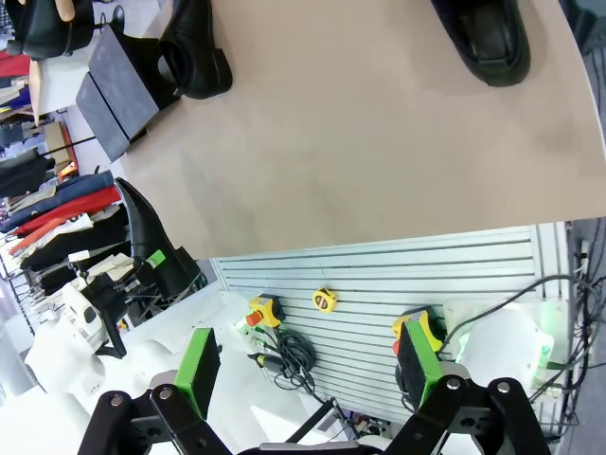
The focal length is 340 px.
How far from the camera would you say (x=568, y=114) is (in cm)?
26.2

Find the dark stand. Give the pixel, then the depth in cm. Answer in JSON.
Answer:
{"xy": [115, 91], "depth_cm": 69.1}

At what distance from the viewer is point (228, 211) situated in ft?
2.388

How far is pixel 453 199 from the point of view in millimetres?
396

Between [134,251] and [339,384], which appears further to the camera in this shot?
[339,384]

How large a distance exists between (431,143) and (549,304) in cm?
34.9

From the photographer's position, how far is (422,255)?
61.6cm

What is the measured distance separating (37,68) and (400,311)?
3.744m

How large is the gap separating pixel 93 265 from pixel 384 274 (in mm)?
1664

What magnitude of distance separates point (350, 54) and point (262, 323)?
0.780 meters

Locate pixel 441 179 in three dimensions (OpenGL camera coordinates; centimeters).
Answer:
(17.0, 6.6, -39.5)

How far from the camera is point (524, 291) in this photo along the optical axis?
19.14 inches

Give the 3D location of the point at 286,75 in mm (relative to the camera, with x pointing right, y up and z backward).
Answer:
(-24, 237, -481)

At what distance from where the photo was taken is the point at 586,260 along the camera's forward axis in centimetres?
100.5

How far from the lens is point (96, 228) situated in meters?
1.675

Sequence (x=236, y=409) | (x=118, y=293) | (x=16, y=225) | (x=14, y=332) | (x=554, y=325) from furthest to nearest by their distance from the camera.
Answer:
(x=14, y=332), (x=16, y=225), (x=236, y=409), (x=118, y=293), (x=554, y=325)

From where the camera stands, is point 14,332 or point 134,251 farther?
point 14,332

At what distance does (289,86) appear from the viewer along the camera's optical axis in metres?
0.486
